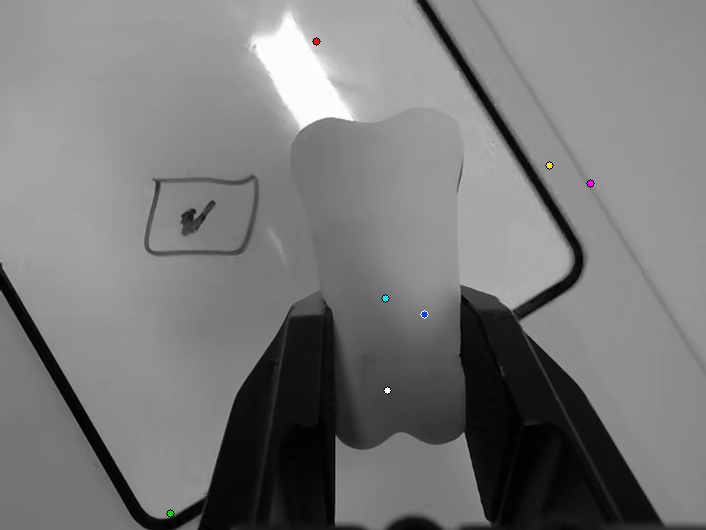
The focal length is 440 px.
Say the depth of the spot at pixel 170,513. 0.170m
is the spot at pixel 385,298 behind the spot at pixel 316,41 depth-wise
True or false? false
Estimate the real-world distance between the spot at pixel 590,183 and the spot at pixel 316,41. 0.126m
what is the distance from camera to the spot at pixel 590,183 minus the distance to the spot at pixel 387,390 0.101m
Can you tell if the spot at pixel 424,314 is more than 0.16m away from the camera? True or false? false
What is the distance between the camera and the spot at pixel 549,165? 0.177m
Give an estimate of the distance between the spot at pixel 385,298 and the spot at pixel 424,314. 0.008m
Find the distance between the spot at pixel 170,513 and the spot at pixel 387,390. 0.140m
